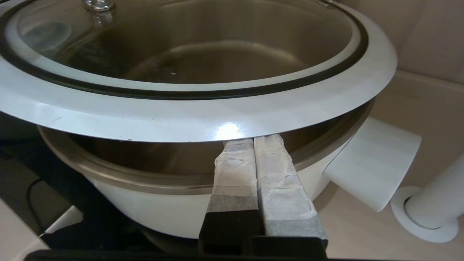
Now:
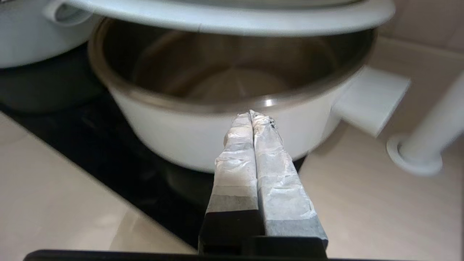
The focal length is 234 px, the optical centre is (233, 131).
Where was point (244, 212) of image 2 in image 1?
on the gripper
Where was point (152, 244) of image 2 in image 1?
out of view
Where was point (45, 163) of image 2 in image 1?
out of view
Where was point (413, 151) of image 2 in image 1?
[422, 213]
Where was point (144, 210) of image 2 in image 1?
out of view
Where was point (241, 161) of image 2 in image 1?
moved
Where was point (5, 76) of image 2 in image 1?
out of view
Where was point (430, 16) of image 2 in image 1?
[439, 48]
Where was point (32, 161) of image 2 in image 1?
out of view
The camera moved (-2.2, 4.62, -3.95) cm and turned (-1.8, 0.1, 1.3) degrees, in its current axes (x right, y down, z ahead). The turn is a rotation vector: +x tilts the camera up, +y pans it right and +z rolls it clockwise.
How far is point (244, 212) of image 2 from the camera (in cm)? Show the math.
Match in image 1: it moves with the camera, so can't triangulate
Estimated depth ≈ 7.3 cm
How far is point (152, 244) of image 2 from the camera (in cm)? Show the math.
Match in image 1: out of view, so can't triangulate
Estimated depth ≈ 22.8 cm
